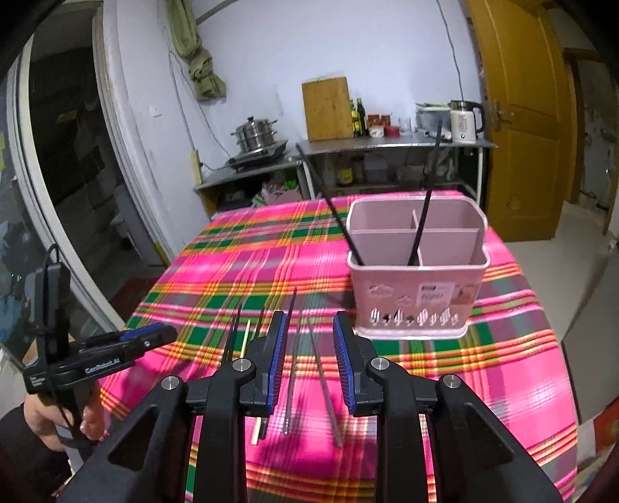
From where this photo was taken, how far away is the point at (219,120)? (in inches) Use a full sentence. Seen from the camera, the point at (219,120) lies at a depth of 60.8 in.
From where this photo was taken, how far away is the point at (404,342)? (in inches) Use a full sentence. Seen from the camera, the point at (404,342) lies at a depth of 10.2 in.
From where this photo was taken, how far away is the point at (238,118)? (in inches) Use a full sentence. Seen from the camera, the point at (238,118) lies at a depth of 60.1 in.
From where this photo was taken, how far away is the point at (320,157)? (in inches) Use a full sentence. Seen from the camera, the point at (320,157) lies at a depth of 56.9 in.
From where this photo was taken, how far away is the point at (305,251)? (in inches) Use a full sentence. Seen from the camera, the point at (305,251) lies at a depth of 18.1 in.
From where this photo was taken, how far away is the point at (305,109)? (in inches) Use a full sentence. Seen from the camera, the point at (305,109) lies at a depth of 55.3 in.
